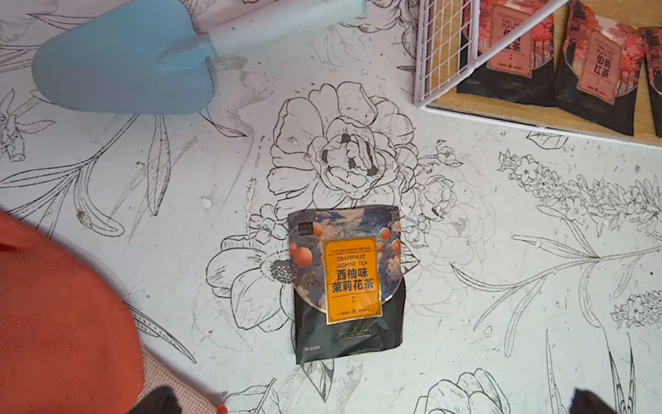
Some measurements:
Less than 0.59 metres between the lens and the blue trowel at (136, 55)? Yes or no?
Yes
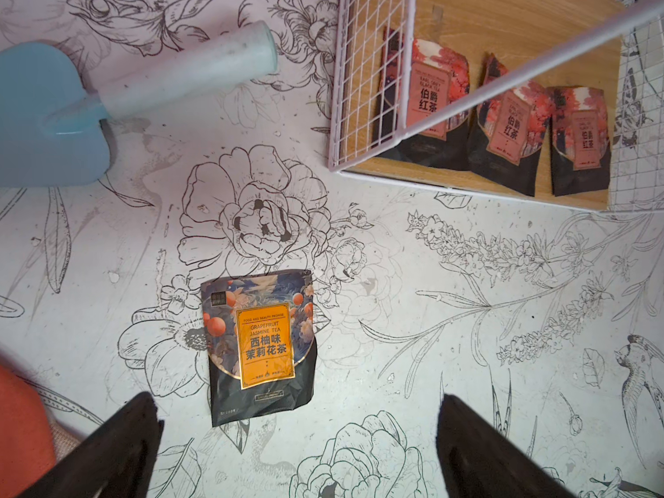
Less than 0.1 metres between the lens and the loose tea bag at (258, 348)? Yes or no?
No
